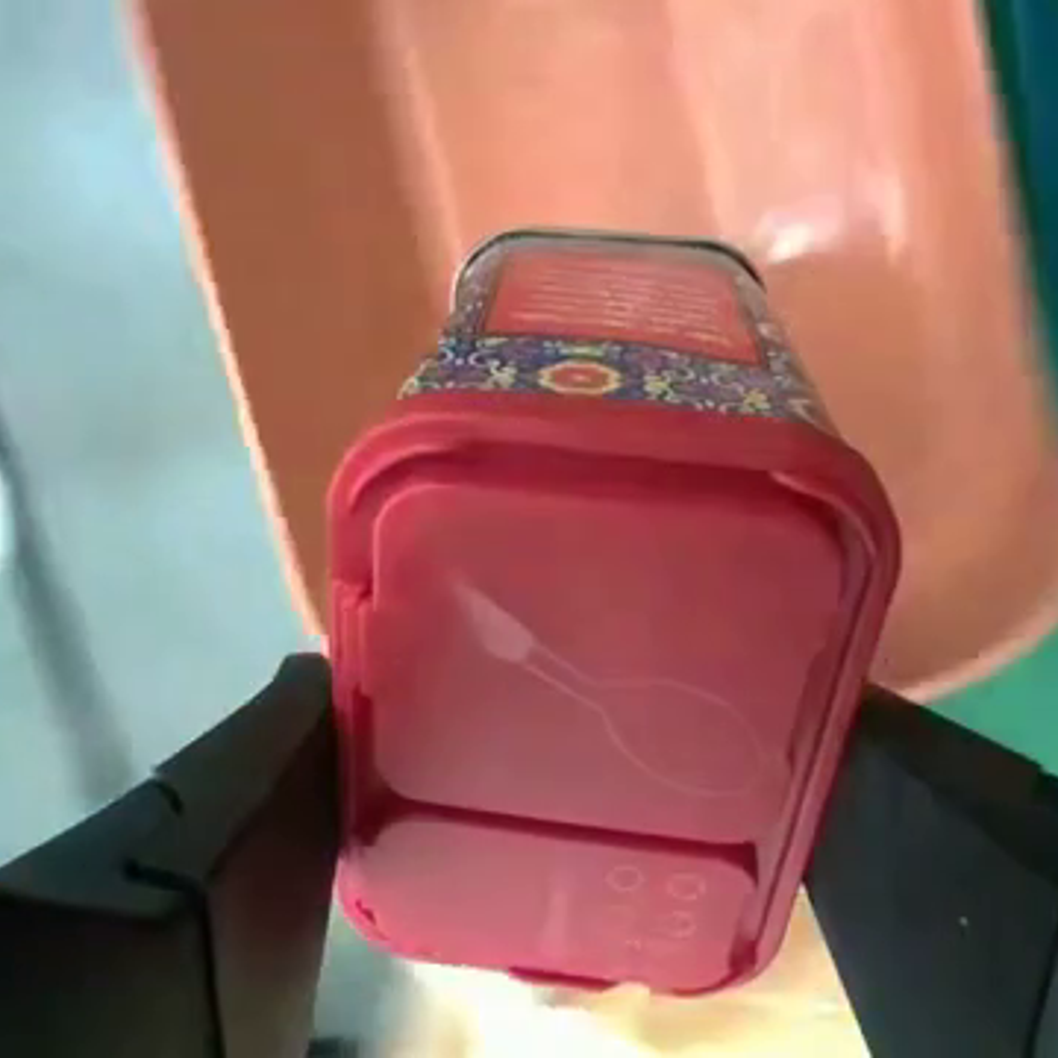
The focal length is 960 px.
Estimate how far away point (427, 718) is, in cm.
8.0
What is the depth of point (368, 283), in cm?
20.6
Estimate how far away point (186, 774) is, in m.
0.07
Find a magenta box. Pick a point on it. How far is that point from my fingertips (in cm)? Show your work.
Where the fingertips would meet: pixel (559, 708), depth: about 11.0 cm
Magenta box: pixel (606, 630), depth: about 7.3 cm
Forward = object depth - fingertip depth = 7.3 - 11.0 = -3.7 cm
Right of the fingertips: about 0.0 cm
Down from the fingertips: about -1.2 cm
Distance = sqrt(forward^2 + right^2 + down^2) = sqrt((-3.7)^2 + 0.0^2 + (-1.2)^2) = 3.9 cm
